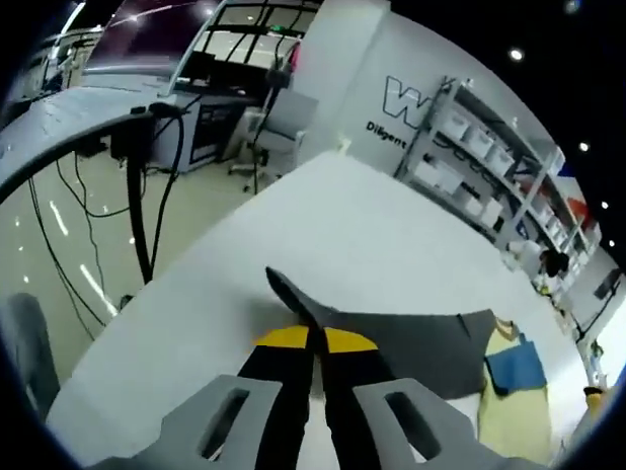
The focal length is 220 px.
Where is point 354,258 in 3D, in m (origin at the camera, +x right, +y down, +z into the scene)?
(0.061, 0.036, 0.318)

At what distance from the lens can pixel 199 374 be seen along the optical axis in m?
0.122

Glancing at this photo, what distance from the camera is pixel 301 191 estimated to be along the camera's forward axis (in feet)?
1.409

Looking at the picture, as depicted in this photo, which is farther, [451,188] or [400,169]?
[400,169]

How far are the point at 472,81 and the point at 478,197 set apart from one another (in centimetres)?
156.1

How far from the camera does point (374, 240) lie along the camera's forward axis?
0.388 metres

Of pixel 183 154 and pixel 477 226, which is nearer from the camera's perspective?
pixel 183 154

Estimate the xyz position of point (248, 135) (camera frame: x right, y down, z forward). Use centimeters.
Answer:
(-62.2, -95.2, 184.4)

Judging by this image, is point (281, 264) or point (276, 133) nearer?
point (281, 264)

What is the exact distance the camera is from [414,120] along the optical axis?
2.083m

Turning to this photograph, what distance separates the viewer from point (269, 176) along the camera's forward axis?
2088mm

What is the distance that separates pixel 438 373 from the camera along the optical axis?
0.184 meters

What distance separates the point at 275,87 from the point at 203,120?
0.869 m

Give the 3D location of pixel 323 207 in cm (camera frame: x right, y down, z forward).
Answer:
(2.0, -5.4, 41.2)

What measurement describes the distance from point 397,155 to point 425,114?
0.651m

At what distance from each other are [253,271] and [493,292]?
62.8 centimetres

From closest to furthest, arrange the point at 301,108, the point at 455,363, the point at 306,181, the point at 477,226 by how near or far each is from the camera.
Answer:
the point at 455,363
the point at 306,181
the point at 301,108
the point at 477,226

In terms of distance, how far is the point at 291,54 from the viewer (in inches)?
66.49

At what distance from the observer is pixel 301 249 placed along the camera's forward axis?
0.289m

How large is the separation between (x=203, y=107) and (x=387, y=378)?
6.414 feet

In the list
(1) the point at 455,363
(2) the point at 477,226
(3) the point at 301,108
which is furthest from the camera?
(2) the point at 477,226

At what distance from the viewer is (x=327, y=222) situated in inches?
14.73

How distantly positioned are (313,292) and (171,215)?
1434 millimetres
